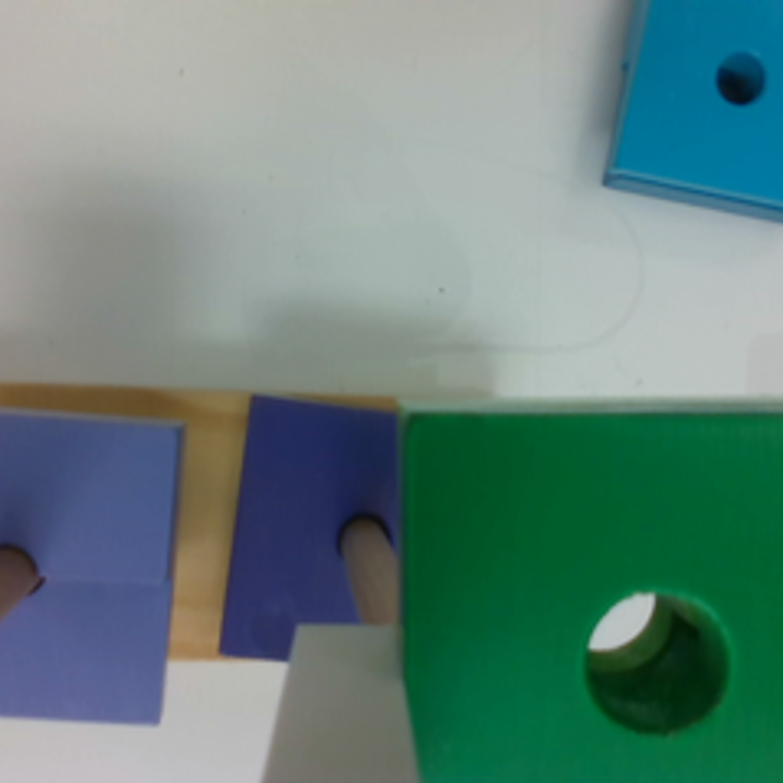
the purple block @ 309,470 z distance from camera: 29.8 cm
